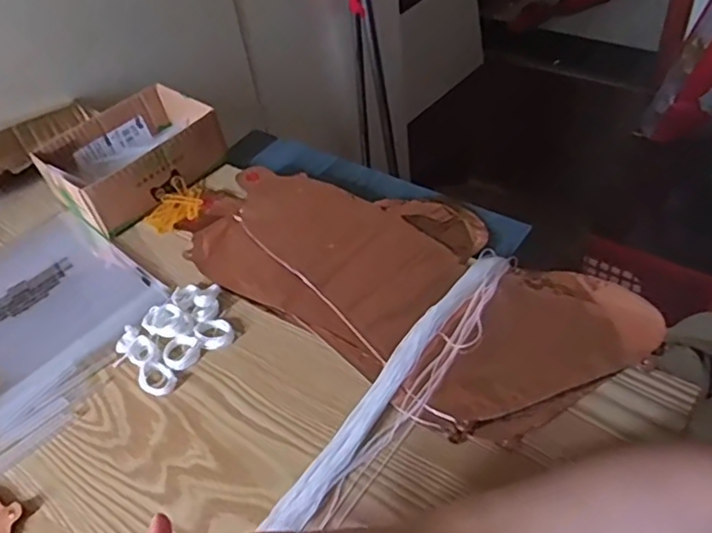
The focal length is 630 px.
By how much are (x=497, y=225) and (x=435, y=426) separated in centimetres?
27.7

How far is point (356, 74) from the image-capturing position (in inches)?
55.47

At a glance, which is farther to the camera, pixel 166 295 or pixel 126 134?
pixel 126 134

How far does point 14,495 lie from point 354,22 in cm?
107.4

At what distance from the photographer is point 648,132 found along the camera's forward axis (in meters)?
2.289

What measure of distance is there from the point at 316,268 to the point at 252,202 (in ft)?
0.418

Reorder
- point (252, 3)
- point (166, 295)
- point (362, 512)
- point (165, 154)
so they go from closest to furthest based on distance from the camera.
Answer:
point (362, 512) → point (166, 295) → point (165, 154) → point (252, 3)

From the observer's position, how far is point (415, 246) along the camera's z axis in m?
0.663

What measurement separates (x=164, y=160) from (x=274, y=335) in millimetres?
264

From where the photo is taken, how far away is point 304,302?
606 mm

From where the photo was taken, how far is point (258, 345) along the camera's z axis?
58.1 cm

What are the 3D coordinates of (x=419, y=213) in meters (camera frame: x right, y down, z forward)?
(0.069, -0.059, 0.698)

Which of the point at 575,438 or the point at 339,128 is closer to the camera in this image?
the point at 575,438

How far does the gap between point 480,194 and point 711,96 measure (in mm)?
1504

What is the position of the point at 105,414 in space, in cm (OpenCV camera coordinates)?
(-21.8, 12.9, 54.2)

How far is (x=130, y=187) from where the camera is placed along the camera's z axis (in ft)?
2.284

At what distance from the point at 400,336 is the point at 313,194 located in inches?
8.80

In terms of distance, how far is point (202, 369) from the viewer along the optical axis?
0.567 meters

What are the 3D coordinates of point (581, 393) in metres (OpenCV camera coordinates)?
(0.182, 0.103, 0.518)

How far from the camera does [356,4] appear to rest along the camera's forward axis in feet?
4.081

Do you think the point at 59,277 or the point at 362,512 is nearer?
the point at 362,512

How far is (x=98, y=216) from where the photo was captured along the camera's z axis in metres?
0.681

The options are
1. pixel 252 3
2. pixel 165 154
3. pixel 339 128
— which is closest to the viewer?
pixel 165 154
